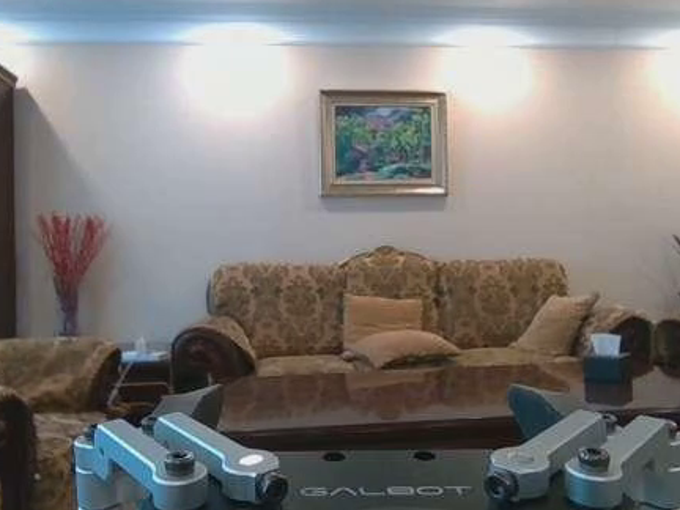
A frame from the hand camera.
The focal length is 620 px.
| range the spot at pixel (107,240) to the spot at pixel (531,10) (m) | 3.0 |
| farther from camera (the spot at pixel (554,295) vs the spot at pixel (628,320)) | spot at pixel (554,295) |
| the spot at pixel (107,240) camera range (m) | 3.7 |
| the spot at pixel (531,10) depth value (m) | 4.0 |
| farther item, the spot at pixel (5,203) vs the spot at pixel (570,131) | spot at pixel (570,131) |
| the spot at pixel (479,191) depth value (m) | 4.0 |
